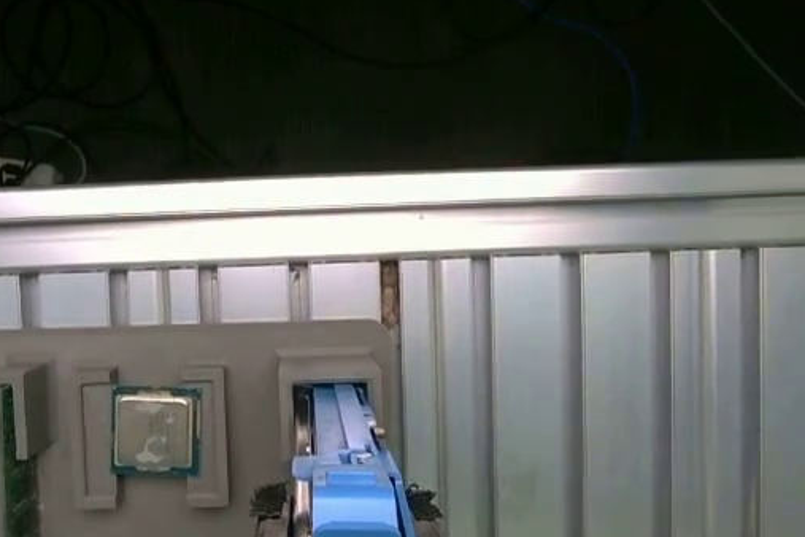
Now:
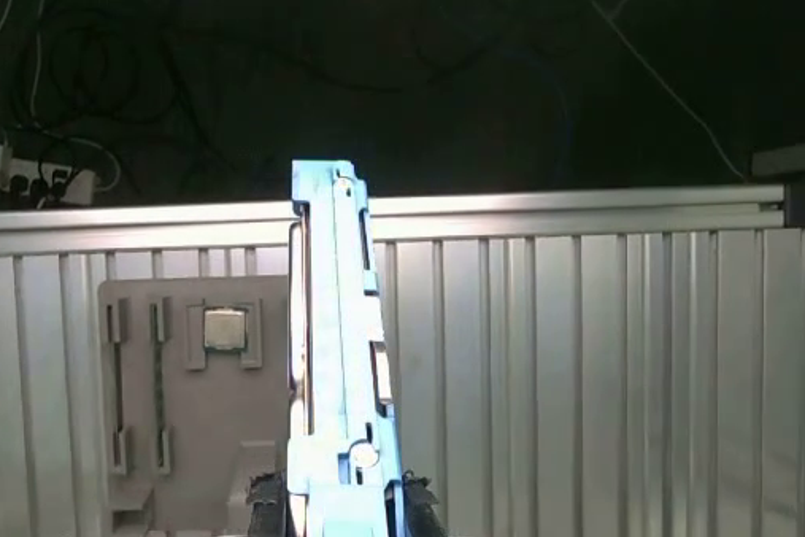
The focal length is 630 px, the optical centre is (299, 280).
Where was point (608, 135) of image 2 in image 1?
[687, 122]
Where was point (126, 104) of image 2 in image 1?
[93, 83]
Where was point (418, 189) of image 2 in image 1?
hidden
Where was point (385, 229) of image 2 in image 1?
[468, 233]
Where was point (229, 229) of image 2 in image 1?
[168, 233]
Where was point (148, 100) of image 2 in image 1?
[120, 79]
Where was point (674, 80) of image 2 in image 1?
[769, 52]
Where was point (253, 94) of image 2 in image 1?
[248, 71]
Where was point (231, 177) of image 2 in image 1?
[221, 173]
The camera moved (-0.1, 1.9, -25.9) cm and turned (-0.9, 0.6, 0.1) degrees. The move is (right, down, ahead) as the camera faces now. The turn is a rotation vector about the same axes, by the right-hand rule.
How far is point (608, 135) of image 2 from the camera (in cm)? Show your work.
Same point in image 1: (687, 122)
Lens distortion: small
With the camera's turn undone = (687, 122) rotated by (0.9, -0.6, -0.1) degrees = (679, 112)
Shift in x = 679 - 608 = 71 px
Pixels from centre = 679 - 299 = 380 px
Depth = (focal length × move right - pixels from centre × move ahead) / shift = (630 × (-0.1) - 380 × (-25.9)) / 71 = (-63 - (-9842)) / 71 = 9779 / 71 = 137.7 cm
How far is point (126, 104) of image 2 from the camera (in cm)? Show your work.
Same point in image 1: (93, 83)
Lens distortion: small
With the camera's turn undone = (93, 83) rotated by (0.9, -0.6, -0.1) degrees = (84, 72)
Shift in x = 84 - 126 = -42 px
Pixels from centre = 84 - 299 = -215 px
Depth = (focal length × move right - pixels from centre × move ahead) / shift = (630 × (-0.1) - (-215) × (-25.9)) / (-42) = (-63 - 5568.5) / (-42) = -5631.5 / (-42) = 134.1 cm
